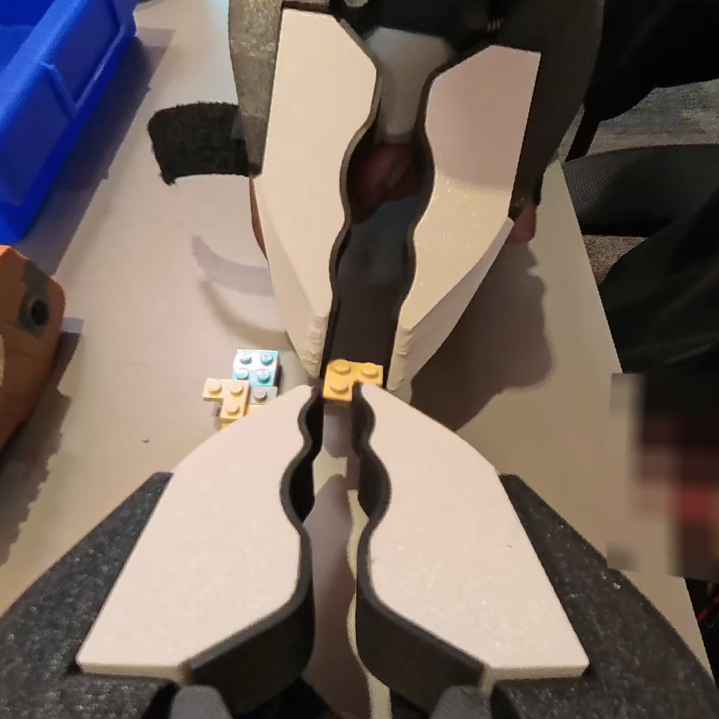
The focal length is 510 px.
Input: How far do you reckon point <555, 239> is from the blue bin seen at <48, 104>?
Output: 231 mm
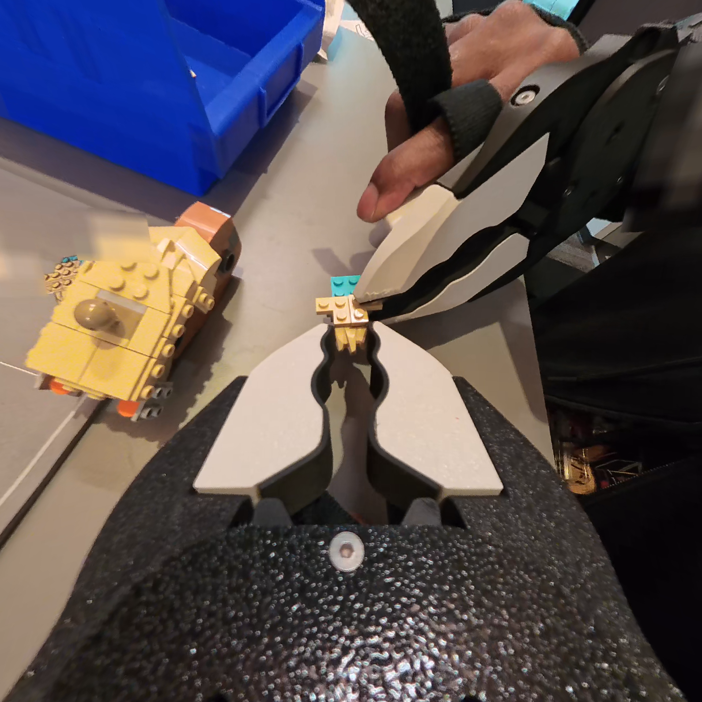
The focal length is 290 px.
Input: How far do you reckon the large tan lego model seen at <125, 323> is from the grey table seen at <289, 212>?
Output: 146 mm
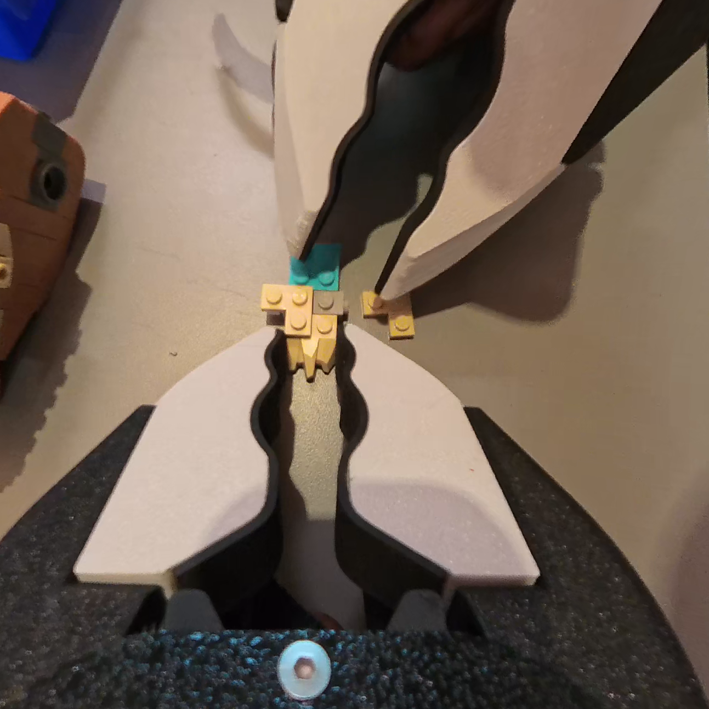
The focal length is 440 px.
Input: How far do you reckon the small tan sub-assembly seen at <305, 318> is from point <325, 329>?
Output: 7 mm
